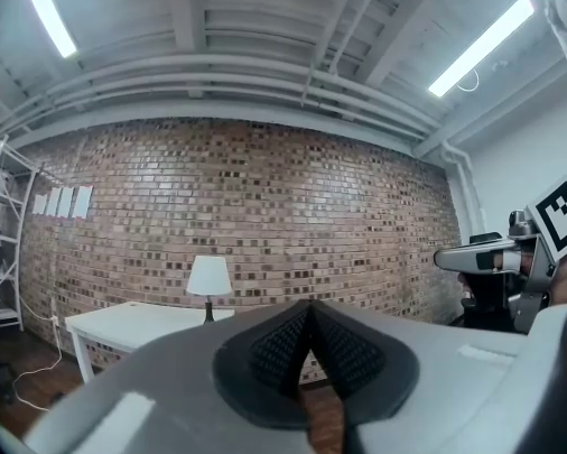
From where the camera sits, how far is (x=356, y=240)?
1401 mm

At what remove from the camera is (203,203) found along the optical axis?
4.088 feet

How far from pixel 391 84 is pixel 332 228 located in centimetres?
187.4

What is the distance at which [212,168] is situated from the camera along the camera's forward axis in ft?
4.294

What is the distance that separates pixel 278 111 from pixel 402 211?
1.720 metres

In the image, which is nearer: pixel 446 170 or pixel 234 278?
pixel 234 278

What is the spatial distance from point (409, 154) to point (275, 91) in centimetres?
188.5

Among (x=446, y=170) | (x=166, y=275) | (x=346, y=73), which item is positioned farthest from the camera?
(x=446, y=170)

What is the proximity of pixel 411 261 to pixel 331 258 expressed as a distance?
3.172ft

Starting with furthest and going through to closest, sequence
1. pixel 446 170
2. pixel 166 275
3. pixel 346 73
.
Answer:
pixel 446 170 > pixel 346 73 > pixel 166 275

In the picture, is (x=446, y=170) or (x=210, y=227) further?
(x=446, y=170)

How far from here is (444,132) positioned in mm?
1322

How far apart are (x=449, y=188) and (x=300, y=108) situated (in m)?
2.552

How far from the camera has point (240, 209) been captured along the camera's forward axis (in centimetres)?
128.6

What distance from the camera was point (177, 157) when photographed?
127.6 centimetres

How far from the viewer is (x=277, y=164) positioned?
1.413 metres

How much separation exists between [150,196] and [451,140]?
3.283 metres

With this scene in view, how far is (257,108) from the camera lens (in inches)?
59.12

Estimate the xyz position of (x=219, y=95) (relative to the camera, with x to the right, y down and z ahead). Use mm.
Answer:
(-728, -1373, 1480)

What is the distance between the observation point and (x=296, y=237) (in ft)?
4.317

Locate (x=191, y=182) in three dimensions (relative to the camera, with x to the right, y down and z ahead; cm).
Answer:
(-74.2, -34.6, 125.8)

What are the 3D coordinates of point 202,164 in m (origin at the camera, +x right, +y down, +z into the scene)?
(-0.682, -0.508, 1.301)

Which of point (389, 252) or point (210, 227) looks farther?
point (389, 252)
